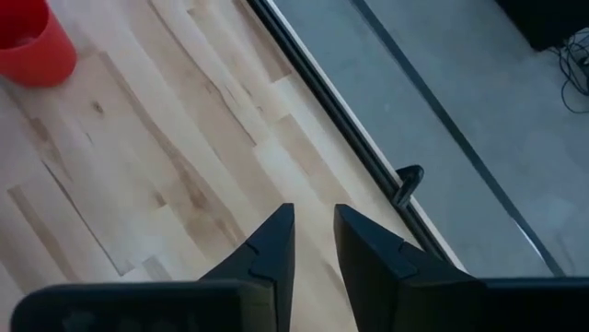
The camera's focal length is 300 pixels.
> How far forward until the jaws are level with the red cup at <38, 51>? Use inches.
9.4
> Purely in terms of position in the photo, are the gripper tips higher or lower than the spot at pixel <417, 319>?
higher
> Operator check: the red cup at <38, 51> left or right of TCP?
left
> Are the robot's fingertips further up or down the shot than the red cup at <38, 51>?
down
